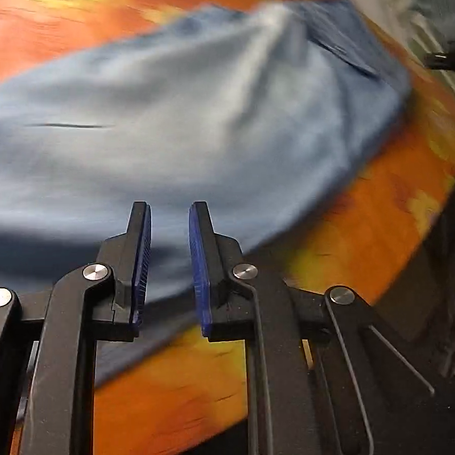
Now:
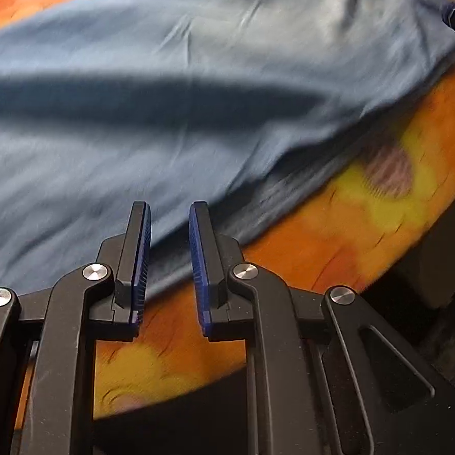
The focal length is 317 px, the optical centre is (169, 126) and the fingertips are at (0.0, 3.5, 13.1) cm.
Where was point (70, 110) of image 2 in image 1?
out of view
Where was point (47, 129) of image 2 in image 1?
out of view
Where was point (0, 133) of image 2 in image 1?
out of view
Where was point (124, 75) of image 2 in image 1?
out of view
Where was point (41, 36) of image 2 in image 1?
out of view
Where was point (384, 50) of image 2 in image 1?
[290, 149]
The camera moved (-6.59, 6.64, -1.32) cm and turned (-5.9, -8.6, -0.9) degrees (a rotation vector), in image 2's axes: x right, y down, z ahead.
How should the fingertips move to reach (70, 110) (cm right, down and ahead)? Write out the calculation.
Same point in image 1: out of view, so can't triangulate
Estimated depth ~ 18.3 cm
Right of the camera ~ -5.9 cm
Down from the camera ~ -1.0 cm
From the fingertips = (right, down, depth) - fingertips = (-5.9, -1.0, 18.3) - (0.0, 3.5, 13.1) = (-5.9, -4.5, 5.2) cm
Between the fingers? no
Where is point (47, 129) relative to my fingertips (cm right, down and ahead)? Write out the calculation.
Same point in image 1: out of view, so can't triangulate
Estimated depth ~ 17.7 cm
Right of the camera ~ -7.2 cm
Down from the camera ~ 0.1 cm
From the fingertips = (right, down, depth) - fingertips = (-7.2, 0.1, 17.7) - (0.0, 3.5, 13.1) = (-7.2, -3.4, 4.6) cm
Between the fingers? no
